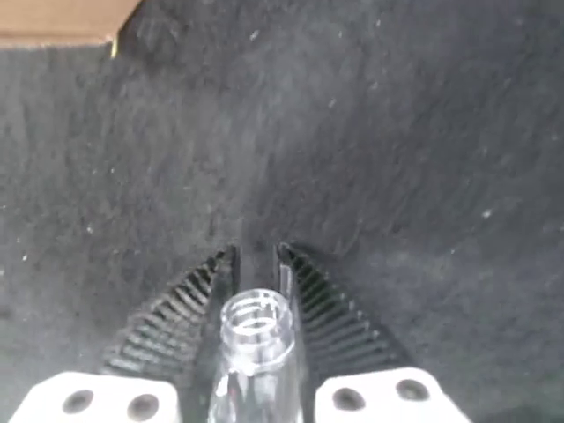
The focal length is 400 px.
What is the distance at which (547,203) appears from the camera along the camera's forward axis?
0.11 m

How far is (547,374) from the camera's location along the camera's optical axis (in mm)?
124

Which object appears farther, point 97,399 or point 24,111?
point 24,111

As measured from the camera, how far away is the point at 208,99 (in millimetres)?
116

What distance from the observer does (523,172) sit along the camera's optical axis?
105mm

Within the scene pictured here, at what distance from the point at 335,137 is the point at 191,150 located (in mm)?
44

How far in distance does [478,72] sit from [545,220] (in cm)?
4.4

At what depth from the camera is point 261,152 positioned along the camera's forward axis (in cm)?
11.8

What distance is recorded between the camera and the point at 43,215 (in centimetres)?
14.5

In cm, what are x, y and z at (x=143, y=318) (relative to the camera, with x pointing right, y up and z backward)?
(-3.2, -2.7, -9.6)

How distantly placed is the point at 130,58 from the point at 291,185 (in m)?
0.06

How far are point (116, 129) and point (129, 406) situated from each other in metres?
0.08

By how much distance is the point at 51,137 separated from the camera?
13.3 centimetres

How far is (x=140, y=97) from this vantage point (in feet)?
0.40

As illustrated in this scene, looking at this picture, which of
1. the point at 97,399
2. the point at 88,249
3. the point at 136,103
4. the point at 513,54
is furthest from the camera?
the point at 88,249

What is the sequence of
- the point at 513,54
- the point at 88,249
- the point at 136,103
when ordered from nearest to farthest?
1. the point at 513,54
2. the point at 136,103
3. the point at 88,249

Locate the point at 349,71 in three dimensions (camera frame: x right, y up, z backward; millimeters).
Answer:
(19, 35, -105)

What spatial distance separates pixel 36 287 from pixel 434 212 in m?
0.15

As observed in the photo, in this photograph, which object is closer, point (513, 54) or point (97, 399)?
point (97, 399)

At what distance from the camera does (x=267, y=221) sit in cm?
12.6

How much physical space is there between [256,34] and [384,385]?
3.51 inches

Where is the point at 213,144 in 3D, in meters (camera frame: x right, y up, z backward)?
(-0.019, 0.019, -0.121)

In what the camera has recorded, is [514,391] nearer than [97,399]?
No
